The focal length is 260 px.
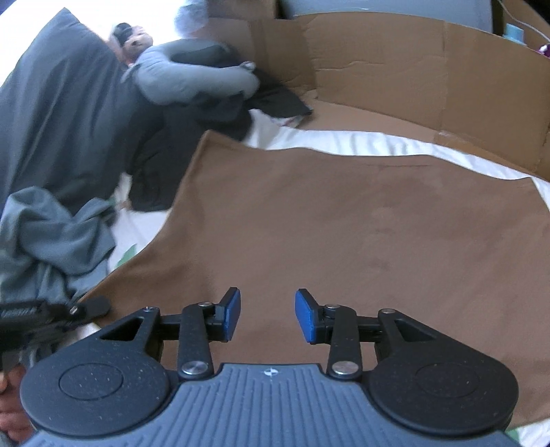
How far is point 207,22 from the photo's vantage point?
47.0 centimetres

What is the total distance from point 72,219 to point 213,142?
0.29 meters

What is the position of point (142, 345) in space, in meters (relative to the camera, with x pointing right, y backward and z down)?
(-0.037, -0.061, 0.032)

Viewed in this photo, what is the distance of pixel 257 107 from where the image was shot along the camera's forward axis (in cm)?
47.2

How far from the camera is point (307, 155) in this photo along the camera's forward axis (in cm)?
35.3

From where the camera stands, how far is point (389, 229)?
26.6 centimetres

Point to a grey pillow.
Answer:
(52, 113)

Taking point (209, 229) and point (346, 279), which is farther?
point (209, 229)

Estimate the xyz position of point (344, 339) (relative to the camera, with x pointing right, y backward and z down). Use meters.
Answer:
(0.022, -0.074, 0.034)

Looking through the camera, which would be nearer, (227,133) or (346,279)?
(346,279)

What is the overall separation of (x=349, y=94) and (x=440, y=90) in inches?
8.17

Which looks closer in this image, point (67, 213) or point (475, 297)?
point (475, 297)

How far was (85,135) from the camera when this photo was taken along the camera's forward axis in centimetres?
40.0

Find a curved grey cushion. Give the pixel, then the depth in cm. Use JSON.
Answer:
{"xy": [196, 79], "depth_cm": 39.0}

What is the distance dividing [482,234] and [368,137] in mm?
249

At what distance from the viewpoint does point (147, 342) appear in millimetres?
66

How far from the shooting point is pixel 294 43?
45.4 centimetres

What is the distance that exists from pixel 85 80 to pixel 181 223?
16.10 inches

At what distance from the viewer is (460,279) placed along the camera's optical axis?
0.689ft
